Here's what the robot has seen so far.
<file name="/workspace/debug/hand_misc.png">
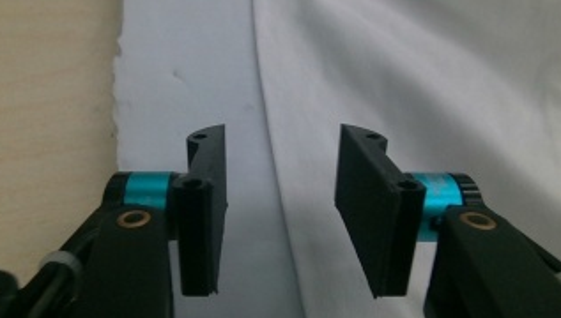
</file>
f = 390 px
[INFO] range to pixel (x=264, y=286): 13.5cm
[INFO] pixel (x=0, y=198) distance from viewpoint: 13.9cm
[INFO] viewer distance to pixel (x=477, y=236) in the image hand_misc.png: 7.1cm
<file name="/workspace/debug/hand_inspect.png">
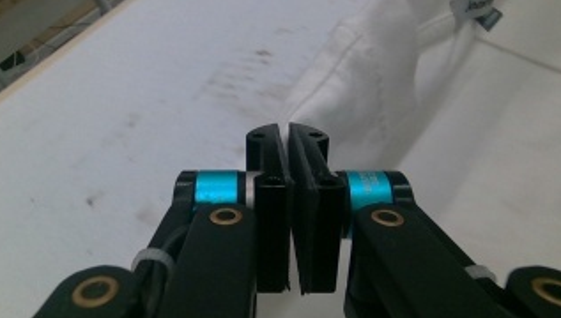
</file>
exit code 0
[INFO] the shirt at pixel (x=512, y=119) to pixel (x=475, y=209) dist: 6.4cm
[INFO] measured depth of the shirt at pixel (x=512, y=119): 22.0cm
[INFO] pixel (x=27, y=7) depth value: 153.4cm
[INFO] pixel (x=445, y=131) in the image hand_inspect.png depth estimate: 22.5cm
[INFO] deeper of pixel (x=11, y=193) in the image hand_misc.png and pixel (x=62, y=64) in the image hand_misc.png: Pixel (x=62, y=64) in the image hand_misc.png
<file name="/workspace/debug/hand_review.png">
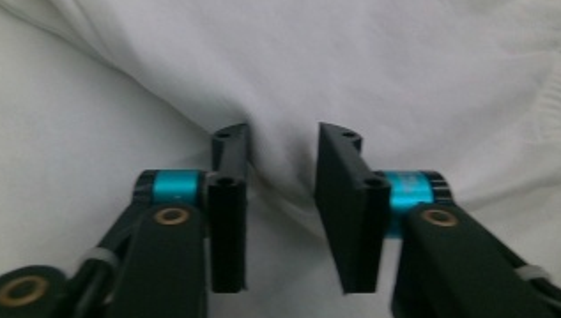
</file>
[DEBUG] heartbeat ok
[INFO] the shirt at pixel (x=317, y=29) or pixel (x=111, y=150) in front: Pixel (x=111, y=150)
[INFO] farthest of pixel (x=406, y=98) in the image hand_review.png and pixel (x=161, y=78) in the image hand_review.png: Pixel (x=406, y=98) in the image hand_review.png
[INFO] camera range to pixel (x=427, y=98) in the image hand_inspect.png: 24.5cm
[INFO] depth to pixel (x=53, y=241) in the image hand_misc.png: 13.5cm
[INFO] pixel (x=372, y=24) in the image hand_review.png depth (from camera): 17.2cm
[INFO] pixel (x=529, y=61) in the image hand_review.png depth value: 19.1cm
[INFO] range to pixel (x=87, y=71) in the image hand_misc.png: 17.5cm
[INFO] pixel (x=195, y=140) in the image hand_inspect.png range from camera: 27.5cm
